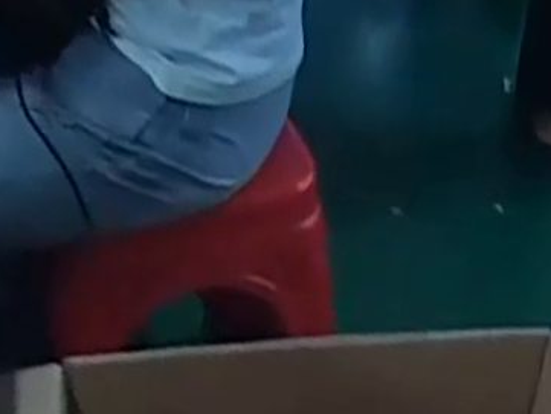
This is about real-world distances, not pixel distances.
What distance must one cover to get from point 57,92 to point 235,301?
299 mm

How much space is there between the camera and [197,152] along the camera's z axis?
955 millimetres

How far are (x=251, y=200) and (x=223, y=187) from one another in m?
0.056

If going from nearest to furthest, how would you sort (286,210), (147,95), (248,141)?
(147,95) → (248,141) → (286,210)

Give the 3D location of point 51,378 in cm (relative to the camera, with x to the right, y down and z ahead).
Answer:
(-19.4, 14.8, 94.0)

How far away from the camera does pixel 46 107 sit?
895 millimetres

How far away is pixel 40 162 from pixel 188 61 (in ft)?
0.489

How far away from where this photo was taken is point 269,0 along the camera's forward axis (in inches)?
36.20

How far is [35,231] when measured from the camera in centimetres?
93.9

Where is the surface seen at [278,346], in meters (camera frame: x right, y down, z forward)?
(0.002, 0.123, 0.979)

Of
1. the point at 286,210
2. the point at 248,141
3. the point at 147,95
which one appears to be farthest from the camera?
the point at 286,210

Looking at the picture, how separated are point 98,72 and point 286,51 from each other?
0.172 metres

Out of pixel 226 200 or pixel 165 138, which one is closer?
pixel 165 138

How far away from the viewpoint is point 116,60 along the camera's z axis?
89.8 centimetres

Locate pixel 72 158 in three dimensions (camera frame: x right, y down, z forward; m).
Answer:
(-0.169, -0.041, 0.907)

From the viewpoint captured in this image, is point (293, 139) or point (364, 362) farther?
point (293, 139)

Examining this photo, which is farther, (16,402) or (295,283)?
(295,283)

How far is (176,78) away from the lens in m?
0.913

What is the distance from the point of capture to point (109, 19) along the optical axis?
88.6 cm

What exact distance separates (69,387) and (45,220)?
0.482 ft

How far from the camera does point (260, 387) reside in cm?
99.5

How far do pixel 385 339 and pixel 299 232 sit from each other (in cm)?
16.6

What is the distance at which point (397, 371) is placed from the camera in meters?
1.018
